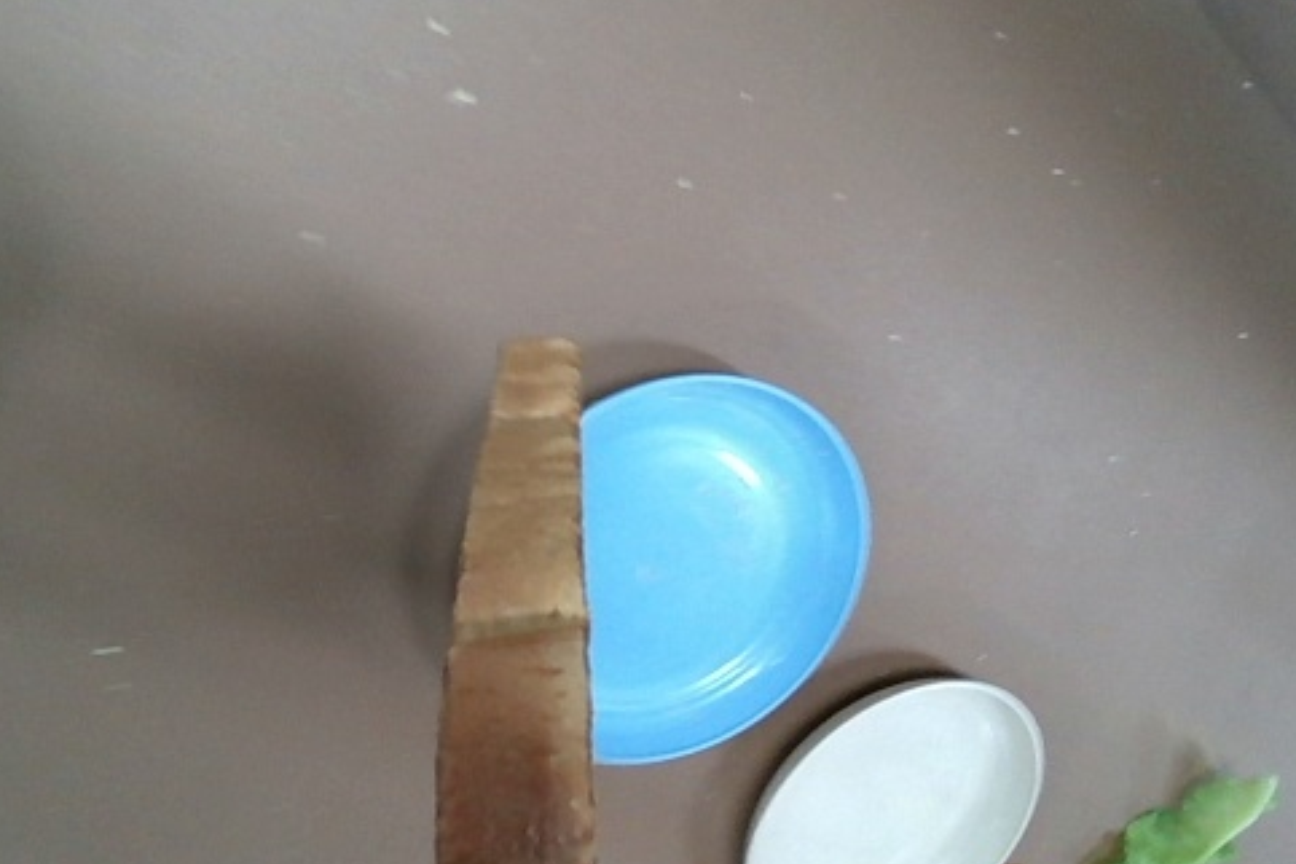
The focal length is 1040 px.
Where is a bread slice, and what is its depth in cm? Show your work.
Pixel: (513, 843)
Endpoints: (446, 672), (586, 672)
Apparent span = 586 − 446 = 140 px
Physical span ≈ 1.6 cm
Depth = focal length × physical span / apparent span = 1040 × 1.6 / 140 = 11.9 cm
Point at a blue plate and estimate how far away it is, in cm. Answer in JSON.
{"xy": [723, 489], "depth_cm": 48.7}
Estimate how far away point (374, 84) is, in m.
0.373
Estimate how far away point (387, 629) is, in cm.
46.6
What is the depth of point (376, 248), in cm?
39.7
